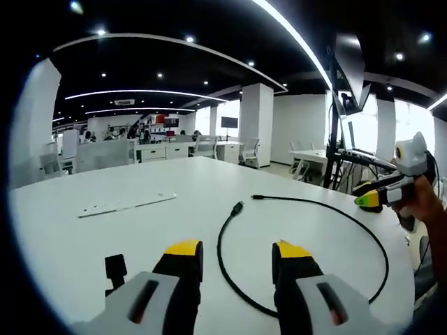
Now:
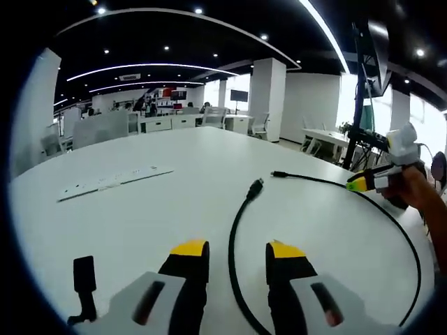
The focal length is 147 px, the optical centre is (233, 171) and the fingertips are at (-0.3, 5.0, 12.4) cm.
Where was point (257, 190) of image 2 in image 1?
[238, 209]
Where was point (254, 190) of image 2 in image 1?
[237, 209]
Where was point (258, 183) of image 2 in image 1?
[239, 204]
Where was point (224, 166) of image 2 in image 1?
[215, 192]
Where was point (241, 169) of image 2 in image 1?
[230, 196]
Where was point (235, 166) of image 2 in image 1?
[224, 192]
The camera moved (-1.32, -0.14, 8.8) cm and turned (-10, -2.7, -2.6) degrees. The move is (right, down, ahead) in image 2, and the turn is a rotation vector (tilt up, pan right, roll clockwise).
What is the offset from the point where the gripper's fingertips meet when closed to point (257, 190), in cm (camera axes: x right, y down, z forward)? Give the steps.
In image 1: (238, 209)
Lens distortion: too large to triangulate
Depth by eye ~ 22.8 cm
Right of the camera = (x - centre x) * depth / focal length = (257 - 233) * 22.8 / 147 = 3.7 cm
Down from the camera = (y - centre y) * depth / focal length = (190 - 171) * 22.8 / 147 = 2.9 cm
From the fingertips = (right, down, depth) - fingertips = (3.7, 2.9, 22.8) - (-0.3, 5.0, 12.4) = (4.0, -2.1, 10.4) cm
Between the fingers? no
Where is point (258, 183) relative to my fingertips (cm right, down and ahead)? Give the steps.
In image 1: (239, 204)
Lens distortion: small
With the camera's turn undone = (239, 204) rotated by (10, 2.7, 2.6) degrees = (245, 178)
Shift in x = 245 - 258 = -13 px
Pixels from centre = 245 - 233 = 12 px
Depth = (focal length * move right - pixels from centre * move ahead) / shift = (147 * (-1.32) - 12 * 8.8) / (-13) = (-194.04 - 105.6) / (-13) = -299.64 / (-13) = 23.0 cm
Right of the camera = (x - centre x) * depth / focal length = (258 - 233) * 23.0 / 147 = 3.9 cm
Down from the camera = (y - centre y) * depth / focal length = (183 - 171) * 23.0 / 147 = 1.9 cm
From the fingertips = (right, down, depth) - fingertips = (3.9, 1.9, 23.0) - (-0.3, 5.0, 12.4) = (4.2, -3.1, 10.6) cm
Between the fingers? no
